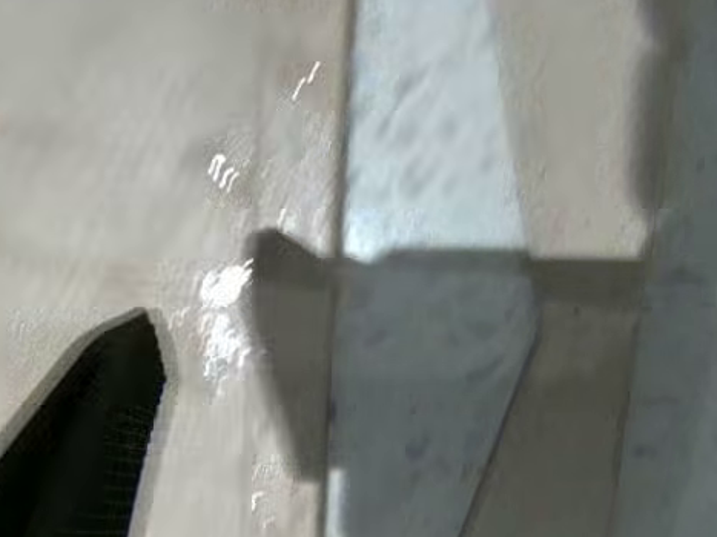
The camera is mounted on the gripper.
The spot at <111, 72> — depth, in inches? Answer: 6.4 in.
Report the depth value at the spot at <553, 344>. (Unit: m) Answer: 0.161 m.
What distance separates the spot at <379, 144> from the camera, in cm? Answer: 16.0 cm.
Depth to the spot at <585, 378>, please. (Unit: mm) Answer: 161 mm.
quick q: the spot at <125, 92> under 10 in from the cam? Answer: Yep.
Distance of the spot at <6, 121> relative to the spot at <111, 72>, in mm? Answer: 19 mm.
